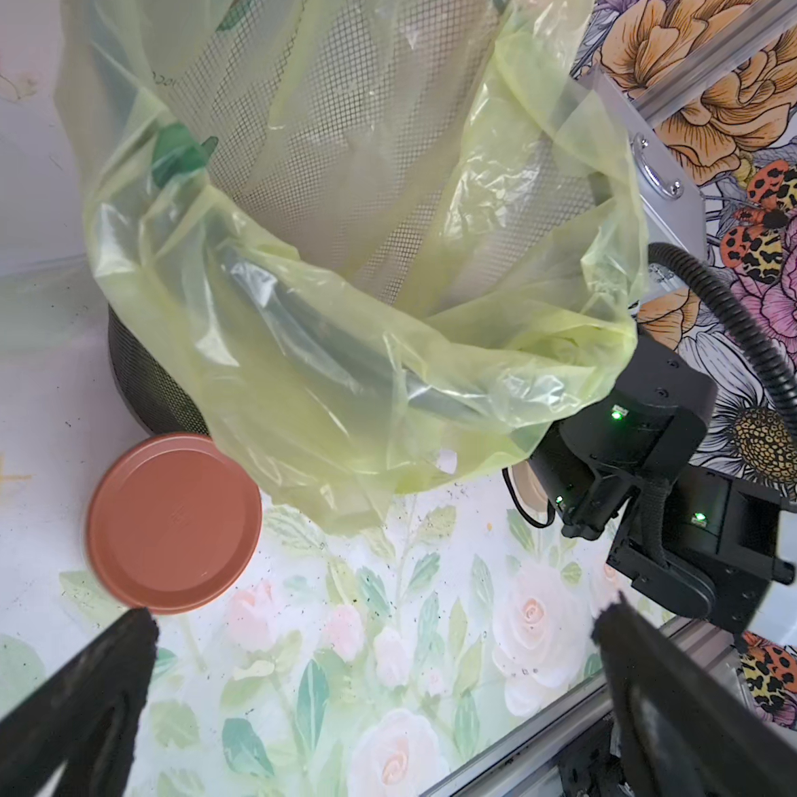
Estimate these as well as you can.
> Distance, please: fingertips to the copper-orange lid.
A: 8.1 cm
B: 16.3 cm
B
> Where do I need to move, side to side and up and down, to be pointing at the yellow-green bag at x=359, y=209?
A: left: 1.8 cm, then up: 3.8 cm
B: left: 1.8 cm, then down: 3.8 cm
A
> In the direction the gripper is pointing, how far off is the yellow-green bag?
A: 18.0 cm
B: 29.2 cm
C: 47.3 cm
B
